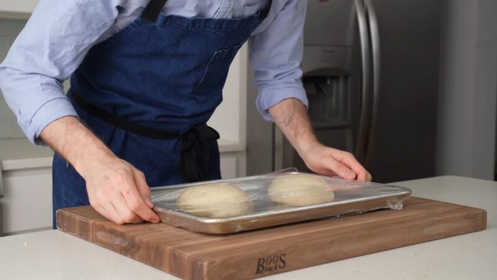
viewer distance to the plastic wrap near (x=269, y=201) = 1.57 metres
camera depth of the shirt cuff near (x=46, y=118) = 1.62 metres
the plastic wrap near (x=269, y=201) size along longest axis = 0.39 metres
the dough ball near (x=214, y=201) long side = 0.11 metres
